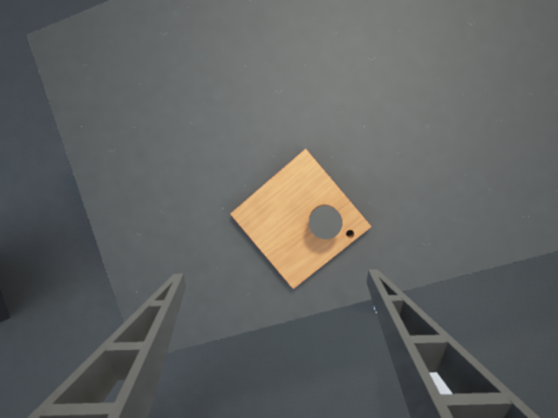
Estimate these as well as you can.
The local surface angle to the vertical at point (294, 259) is 90 degrees.
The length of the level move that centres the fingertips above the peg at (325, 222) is 39 millimeters.
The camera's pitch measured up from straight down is 7 degrees.
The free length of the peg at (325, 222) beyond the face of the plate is 40 millimeters.
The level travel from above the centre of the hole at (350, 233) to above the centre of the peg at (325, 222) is 46 millimeters.
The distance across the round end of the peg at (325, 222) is 49 millimeters.
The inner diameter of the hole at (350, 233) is 14 millimeters.
